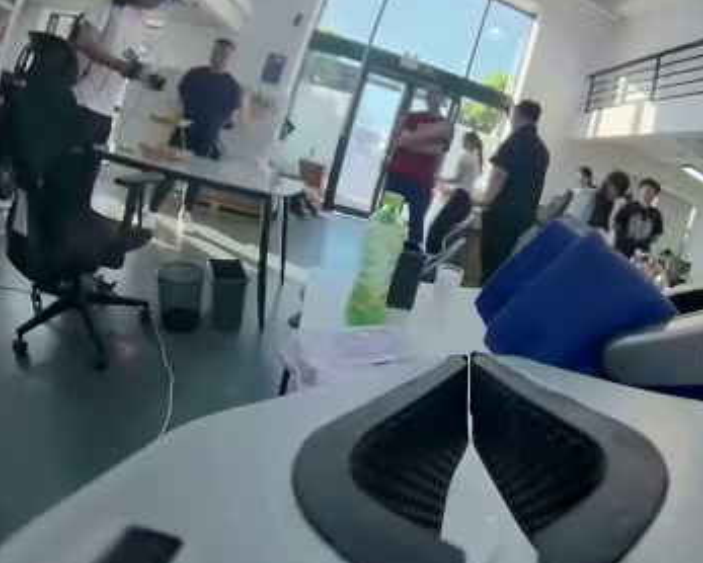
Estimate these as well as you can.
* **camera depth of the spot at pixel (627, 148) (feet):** 11.6
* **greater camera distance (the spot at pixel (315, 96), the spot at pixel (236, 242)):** spot at pixel (315, 96)
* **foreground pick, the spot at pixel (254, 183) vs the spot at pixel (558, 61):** spot at pixel (254, 183)
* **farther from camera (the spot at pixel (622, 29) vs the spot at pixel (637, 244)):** spot at pixel (622, 29)
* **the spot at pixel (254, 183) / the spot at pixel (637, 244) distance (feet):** 10.6
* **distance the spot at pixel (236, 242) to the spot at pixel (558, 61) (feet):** 17.6
